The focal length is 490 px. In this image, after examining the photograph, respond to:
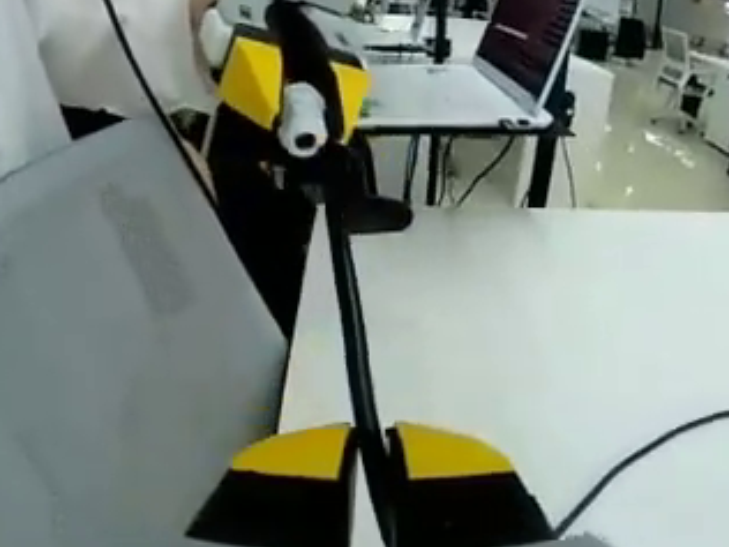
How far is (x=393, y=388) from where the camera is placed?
40.1 cm

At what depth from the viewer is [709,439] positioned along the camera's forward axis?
326mm

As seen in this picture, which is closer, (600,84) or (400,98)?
(400,98)

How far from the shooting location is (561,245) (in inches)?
23.49

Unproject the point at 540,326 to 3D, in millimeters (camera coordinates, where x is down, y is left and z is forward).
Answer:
(57, -176, 466)

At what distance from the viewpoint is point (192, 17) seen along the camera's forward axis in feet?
0.918

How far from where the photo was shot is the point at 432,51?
4.490ft

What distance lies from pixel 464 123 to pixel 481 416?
35.0cm

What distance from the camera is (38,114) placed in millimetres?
249

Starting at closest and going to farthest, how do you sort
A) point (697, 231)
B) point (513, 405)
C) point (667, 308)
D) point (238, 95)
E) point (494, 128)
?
point (238, 95) → point (513, 405) → point (667, 308) → point (494, 128) → point (697, 231)

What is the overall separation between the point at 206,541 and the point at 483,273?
0.505 m

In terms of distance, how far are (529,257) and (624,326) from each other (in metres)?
0.155

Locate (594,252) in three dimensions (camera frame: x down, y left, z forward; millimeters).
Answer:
(-21, -298, 582)

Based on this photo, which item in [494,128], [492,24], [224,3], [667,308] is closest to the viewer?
[224,3]

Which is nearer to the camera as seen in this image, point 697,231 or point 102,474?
point 102,474

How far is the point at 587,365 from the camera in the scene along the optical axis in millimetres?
416

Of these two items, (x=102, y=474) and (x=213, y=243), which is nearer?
(x=102, y=474)

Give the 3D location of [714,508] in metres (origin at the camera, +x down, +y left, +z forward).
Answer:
(0.193, -0.262, 0.269)

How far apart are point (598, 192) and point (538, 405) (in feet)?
8.097

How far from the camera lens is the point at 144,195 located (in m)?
0.310

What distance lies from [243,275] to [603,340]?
0.351 metres

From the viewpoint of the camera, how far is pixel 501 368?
1.380 ft

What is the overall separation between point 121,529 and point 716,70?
4.716 metres
